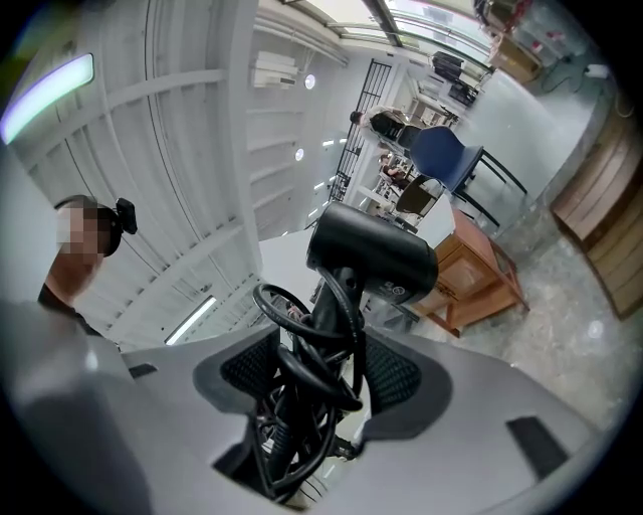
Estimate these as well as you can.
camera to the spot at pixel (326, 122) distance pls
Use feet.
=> 17.4 ft
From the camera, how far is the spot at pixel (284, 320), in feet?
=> 0.3 ft
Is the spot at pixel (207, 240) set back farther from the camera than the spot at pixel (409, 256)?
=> yes
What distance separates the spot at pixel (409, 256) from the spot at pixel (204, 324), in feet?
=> 13.5 ft
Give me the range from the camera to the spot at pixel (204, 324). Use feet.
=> 9.0 ft
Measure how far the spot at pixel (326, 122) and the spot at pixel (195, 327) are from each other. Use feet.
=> 27.2 ft
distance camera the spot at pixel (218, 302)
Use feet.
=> 9.5 ft
